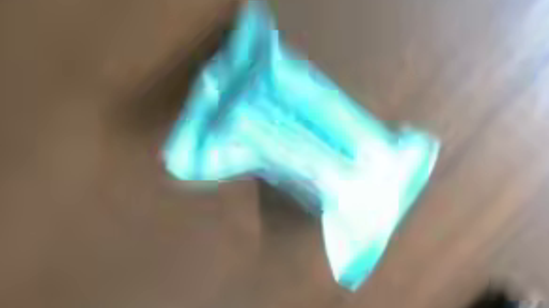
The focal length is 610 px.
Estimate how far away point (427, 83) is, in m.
0.314
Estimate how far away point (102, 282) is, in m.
0.347
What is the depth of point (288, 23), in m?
0.302
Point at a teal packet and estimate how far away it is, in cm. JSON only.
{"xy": [298, 149], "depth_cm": 27.4}
